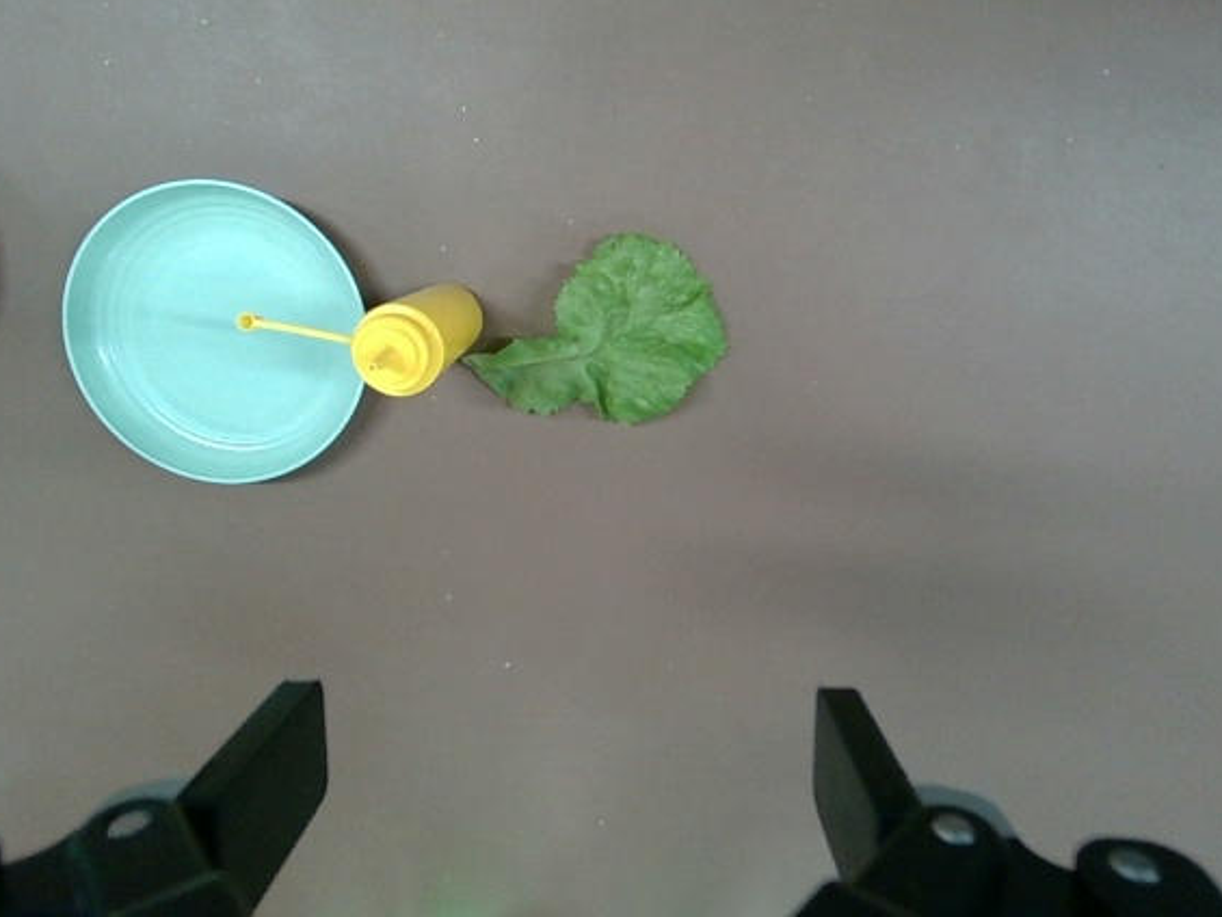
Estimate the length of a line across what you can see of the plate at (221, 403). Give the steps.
Real size ≈ 19.9 cm
Edges: (213, 180), (213, 481)
Size in pixels = 481 - 180 = 301 px
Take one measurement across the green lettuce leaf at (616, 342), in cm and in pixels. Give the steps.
Real size ≈ 14.2 cm
Edges: (534, 412), (698, 274)
Size in pixels = √((698 - 534)² + (412 - 274)²) = 214 px
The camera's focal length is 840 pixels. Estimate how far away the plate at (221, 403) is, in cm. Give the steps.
Distance = focal length · real size / size in pixels = 840 · 19.9 / 301 = 55.5 cm
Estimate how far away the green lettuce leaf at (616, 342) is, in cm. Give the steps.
Distance = focal length · real size / size in pixels = 840 · 14.2 / 214 = 55.7 cm
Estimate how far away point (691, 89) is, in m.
0.530
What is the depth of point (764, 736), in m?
0.624
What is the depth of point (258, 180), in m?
0.544
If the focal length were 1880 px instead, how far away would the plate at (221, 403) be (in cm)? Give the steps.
Distance = focal length · real size / size in pixels = 1880 · 19.9 / 301 = 124.3 cm
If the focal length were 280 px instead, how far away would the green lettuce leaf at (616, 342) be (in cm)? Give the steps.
Distance = focal length · real size / size in pixels = 280 · 14.2 / 214 = 18.6 cm
